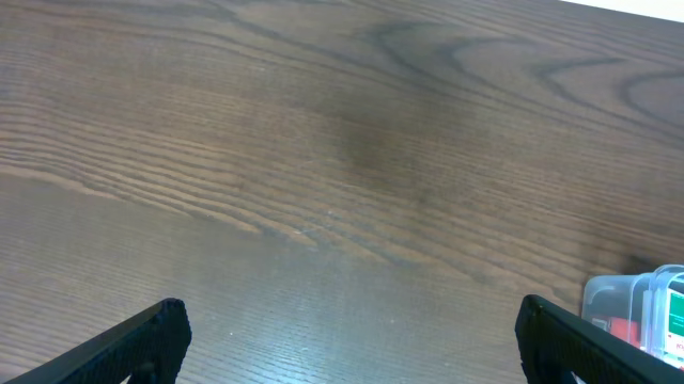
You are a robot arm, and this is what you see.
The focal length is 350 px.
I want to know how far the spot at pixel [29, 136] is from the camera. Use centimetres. That's 38.4 cm.
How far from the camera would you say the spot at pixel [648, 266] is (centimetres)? I'd estimate 35.0 cm.
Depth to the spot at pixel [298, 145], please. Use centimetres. Approximately 37.9 cm.
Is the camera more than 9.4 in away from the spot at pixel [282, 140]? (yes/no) Yes
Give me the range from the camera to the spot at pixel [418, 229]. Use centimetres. About 35.9 cm.
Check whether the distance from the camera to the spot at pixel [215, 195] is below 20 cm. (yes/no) No
